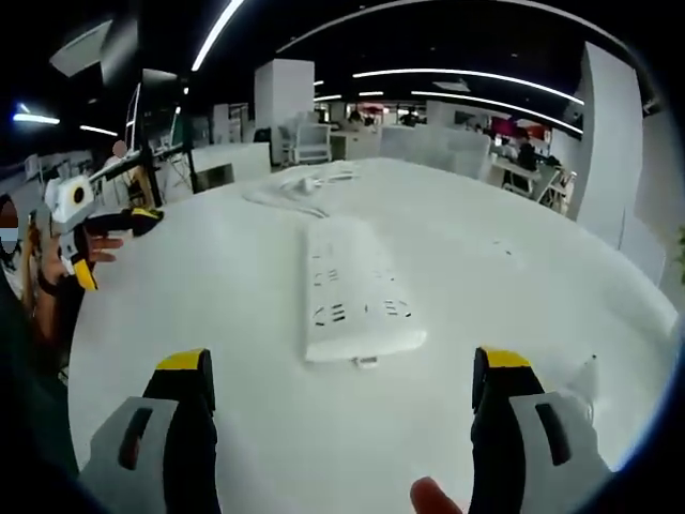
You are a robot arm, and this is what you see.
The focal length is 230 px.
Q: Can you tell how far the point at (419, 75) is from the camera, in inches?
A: Roughly 142 in.
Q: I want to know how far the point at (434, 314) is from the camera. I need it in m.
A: Roughly 0.20 m.
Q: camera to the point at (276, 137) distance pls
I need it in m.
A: Roughly 4.04 m.
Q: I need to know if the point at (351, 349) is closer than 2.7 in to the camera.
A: No.
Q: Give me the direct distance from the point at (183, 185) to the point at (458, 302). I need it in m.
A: Roughly 2.03 m.
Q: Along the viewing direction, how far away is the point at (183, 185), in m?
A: Roughly 1.49 m.
